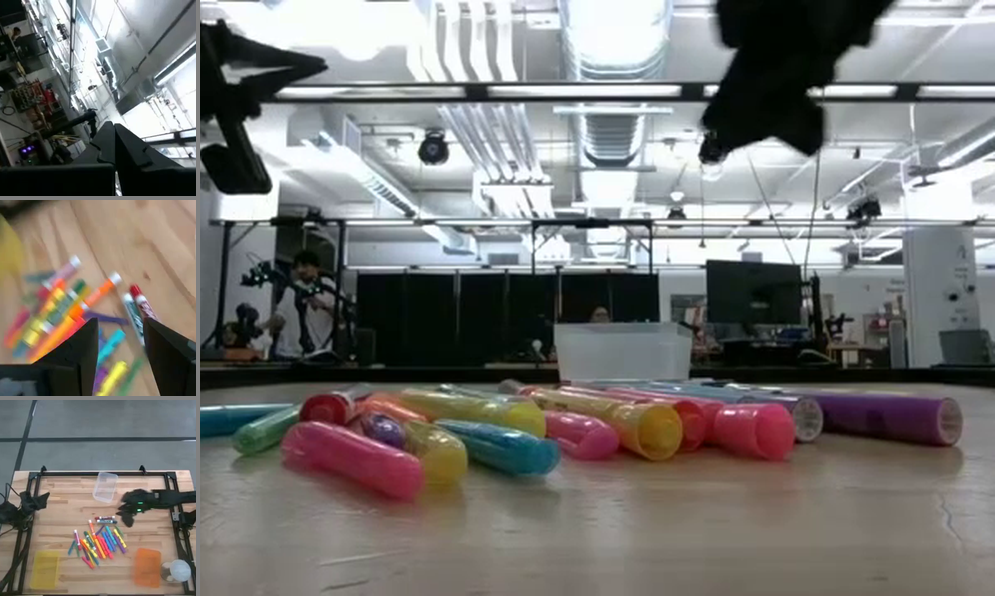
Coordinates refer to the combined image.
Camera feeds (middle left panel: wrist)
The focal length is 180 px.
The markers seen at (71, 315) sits 0.240 meters from the gripper's fingertips.
